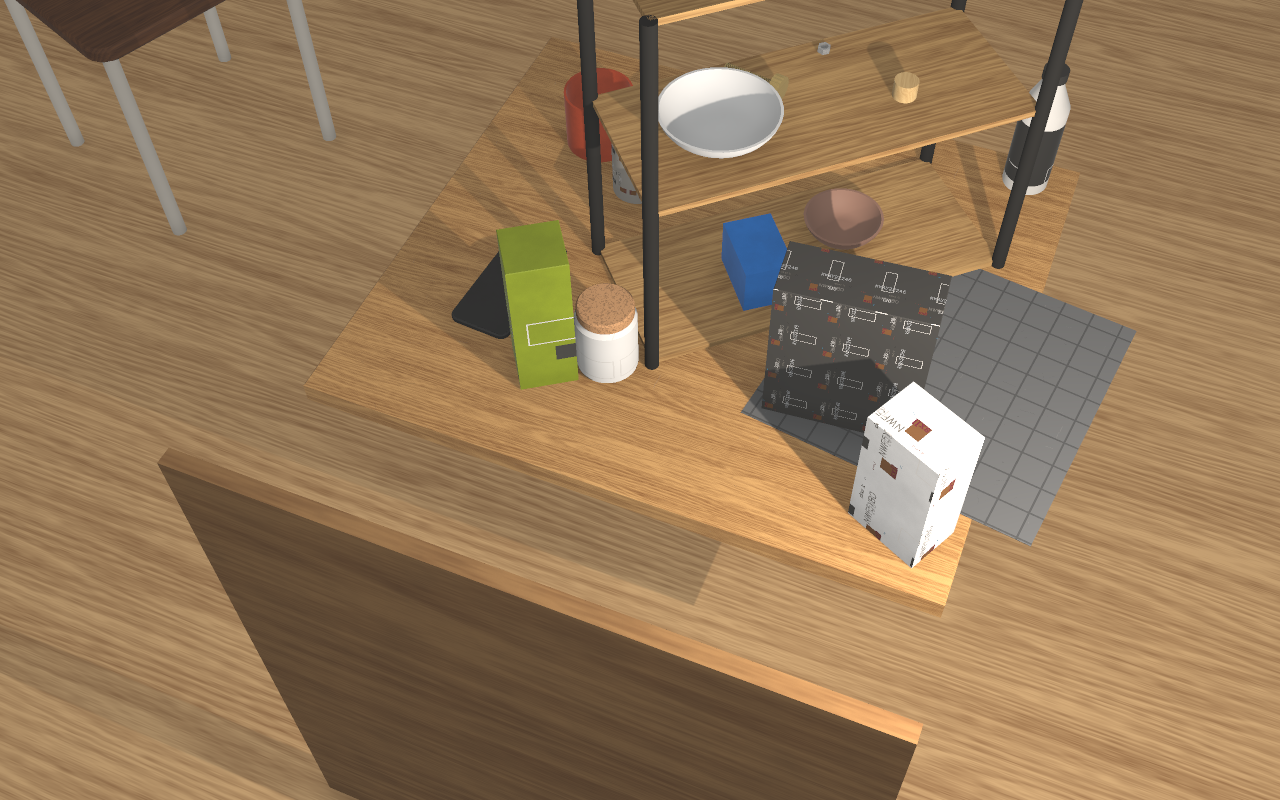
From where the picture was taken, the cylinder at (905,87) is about 5 ft away.
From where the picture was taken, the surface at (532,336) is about 5 ft away.
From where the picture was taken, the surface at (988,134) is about 9 ft away.
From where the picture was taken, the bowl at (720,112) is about 5 ft away.
